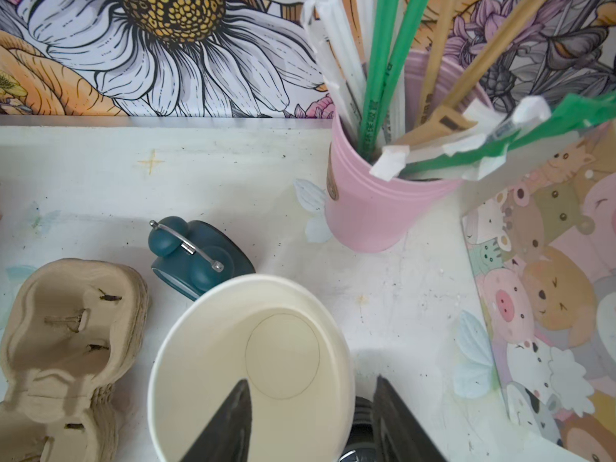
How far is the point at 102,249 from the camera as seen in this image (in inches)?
12.26

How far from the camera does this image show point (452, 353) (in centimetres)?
27.2

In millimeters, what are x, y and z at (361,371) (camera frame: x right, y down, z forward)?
(57, 140, 268)

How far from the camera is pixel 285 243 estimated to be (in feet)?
1.017

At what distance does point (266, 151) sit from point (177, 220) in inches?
6.35

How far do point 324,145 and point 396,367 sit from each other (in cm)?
26.7

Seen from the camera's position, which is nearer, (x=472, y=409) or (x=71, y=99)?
(x=472, y=409)

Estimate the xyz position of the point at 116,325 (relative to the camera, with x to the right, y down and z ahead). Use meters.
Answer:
(-0.167, 0.077, 0.225)

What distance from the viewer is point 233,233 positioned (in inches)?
12.37

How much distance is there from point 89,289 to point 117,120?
0.247 meters

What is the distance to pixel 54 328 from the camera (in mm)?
245

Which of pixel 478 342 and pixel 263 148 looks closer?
pixel 478 342

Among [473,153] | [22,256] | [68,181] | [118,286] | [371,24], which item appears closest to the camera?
[473,153]

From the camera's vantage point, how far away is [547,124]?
0.099m

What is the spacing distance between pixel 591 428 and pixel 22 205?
1.975 feet

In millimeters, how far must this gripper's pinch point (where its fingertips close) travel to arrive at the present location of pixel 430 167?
119

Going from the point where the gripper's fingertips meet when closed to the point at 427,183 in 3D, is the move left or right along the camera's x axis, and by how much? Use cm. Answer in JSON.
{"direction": "right", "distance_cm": 7.4}

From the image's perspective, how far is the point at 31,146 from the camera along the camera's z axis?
1.176ft

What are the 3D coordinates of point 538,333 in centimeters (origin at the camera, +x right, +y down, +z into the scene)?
(19.8, 8.2, 21.4)

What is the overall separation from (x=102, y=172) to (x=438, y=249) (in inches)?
17.12

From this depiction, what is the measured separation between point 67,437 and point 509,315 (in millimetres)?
434

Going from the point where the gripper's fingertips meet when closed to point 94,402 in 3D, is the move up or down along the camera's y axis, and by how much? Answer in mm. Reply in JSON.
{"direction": "down", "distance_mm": 79}

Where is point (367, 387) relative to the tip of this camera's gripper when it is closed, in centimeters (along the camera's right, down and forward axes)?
(6.2, 9.9, 17.1)

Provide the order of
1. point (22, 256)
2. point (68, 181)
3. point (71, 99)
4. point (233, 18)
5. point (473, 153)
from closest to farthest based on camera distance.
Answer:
point (473, 153)
point (233, 18)
point (22, 256)
point (68, 181)
point (71, 99)

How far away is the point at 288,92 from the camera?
0.347 metres

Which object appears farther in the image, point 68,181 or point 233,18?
point 68,181

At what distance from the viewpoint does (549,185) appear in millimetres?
200
